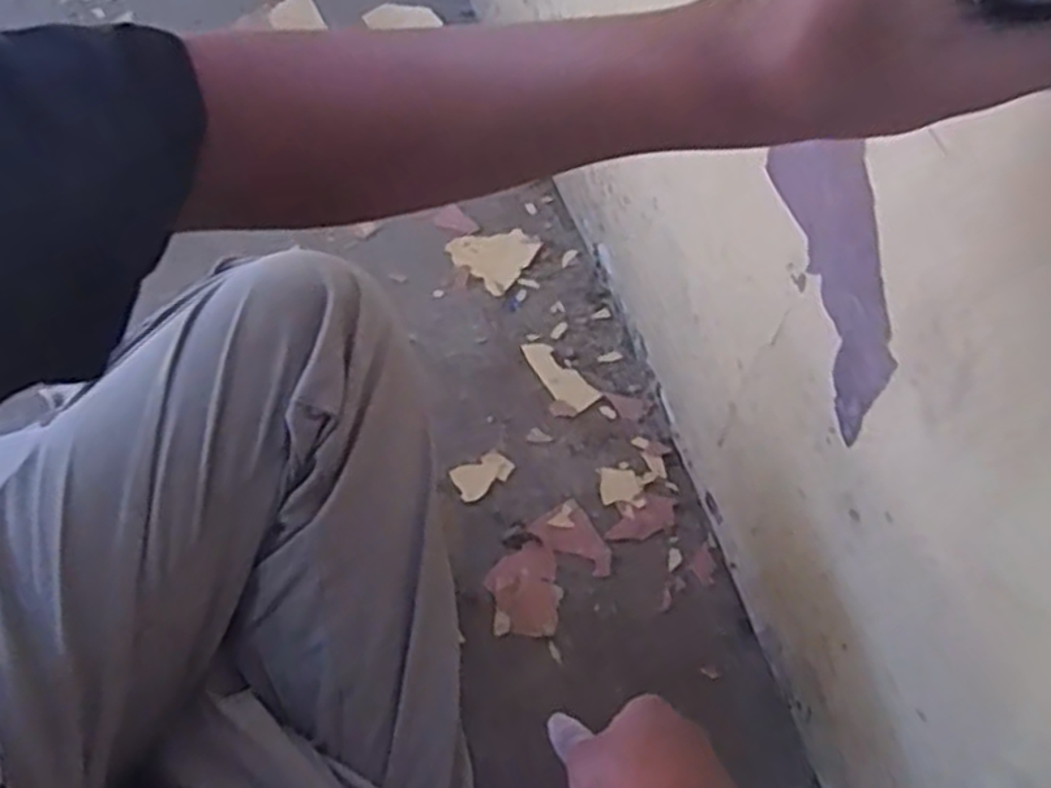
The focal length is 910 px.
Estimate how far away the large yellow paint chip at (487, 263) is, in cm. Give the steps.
Endpoints: (451, 240), (510, 287)
Actual size ≈ 7.7 cm
Size in the image = √((510 - 451)² + (287 - 240)²) = 75 px
Distance = focal length × actual size / size in the image = 910 × 7.7 / 75 = 93.4 cm
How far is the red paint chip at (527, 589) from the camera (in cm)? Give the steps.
Endpoints: (532, 540), (532, 638)
Actual size ≈ 7.9 cm
Size in the image = 638 - 540 = 98 px
Distance = focal length × actual size / size in the image = 910 × 7.9 / 98 = 73.4 cm
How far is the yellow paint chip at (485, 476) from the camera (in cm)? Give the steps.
Endpoints: (457, 489), (510, 460)
Actual size ≈ 5.3 cm
Size in the image = √((510 - 457)² + (489 - 460)²) = 60 px
Distance = focal length × actual size / size in the image = 910 × 5.3 / 60 = 80.4 cm
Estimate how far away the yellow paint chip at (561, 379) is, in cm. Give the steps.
Endpoints: (521, 346), (589, 407)
Actual size ≈ 8.5 cm
Size in the image = √((589 - 521)² + (407 - 346)²) = 91 px
Distance = focal length × actual size / size in the image = 910 × 8.5 / 91 = 85.0 cm
